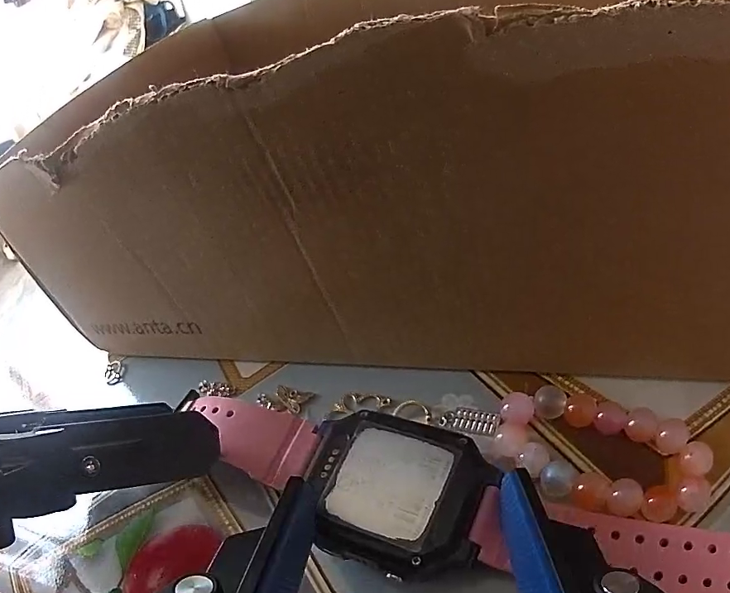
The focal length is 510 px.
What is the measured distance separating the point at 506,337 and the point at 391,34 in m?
0.097

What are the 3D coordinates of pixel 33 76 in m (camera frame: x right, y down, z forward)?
(-1.670, -1.161, 1.981)

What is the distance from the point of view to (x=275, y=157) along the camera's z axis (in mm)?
127

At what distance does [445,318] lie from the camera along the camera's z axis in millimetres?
154

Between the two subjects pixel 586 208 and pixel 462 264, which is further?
pixel 462 264

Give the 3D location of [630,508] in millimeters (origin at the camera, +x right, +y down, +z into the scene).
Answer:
(72, 56, 116)

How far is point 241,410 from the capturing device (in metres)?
0.173

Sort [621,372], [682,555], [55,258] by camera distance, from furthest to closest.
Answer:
[55,258], [621,372], [682,555]

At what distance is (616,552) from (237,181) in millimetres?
143

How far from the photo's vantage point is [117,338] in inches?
9.34

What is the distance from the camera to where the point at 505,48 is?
3.50 inches

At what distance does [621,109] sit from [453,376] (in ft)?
0.362

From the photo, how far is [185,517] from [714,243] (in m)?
0.192

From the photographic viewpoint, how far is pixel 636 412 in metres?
0.135

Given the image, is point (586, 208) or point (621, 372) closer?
point (586, 208)

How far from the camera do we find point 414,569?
11.5 centimetres

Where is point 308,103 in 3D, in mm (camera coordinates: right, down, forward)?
(-14, -45, 112)

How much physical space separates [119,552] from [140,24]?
214.8 cm

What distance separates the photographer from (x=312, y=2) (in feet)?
0.880

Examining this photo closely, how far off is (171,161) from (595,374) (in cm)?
14.6

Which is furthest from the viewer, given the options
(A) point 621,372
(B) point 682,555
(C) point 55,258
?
(C) point 55,258

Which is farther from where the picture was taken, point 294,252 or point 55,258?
point 55,258

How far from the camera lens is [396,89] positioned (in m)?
0.103
